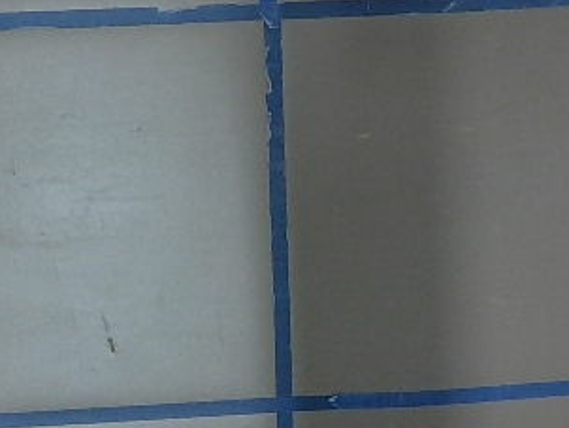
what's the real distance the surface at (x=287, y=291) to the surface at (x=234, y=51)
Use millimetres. 146 millimeters.
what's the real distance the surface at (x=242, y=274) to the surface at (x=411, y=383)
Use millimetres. 126 millimeters.
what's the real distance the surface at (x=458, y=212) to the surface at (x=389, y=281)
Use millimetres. 59 millimeters.
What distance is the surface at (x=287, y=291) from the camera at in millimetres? 529 millimeters.
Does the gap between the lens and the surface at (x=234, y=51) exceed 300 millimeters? Yes.
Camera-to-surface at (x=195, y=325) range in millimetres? 531 millimeters.
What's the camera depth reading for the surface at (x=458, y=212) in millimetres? 524 millimeters.
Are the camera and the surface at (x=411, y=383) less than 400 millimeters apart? No.
